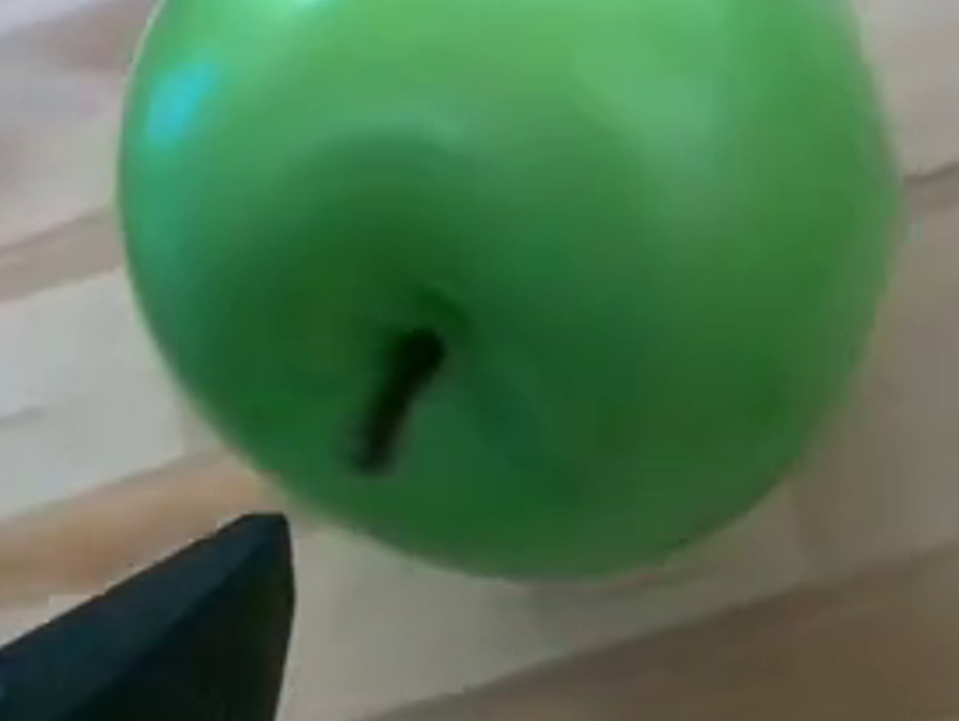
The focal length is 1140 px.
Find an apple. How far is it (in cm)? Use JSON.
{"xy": [512, 176], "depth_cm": 10.5}
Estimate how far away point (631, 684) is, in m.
0.17
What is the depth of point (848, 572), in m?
0.17
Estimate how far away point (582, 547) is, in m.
0.12
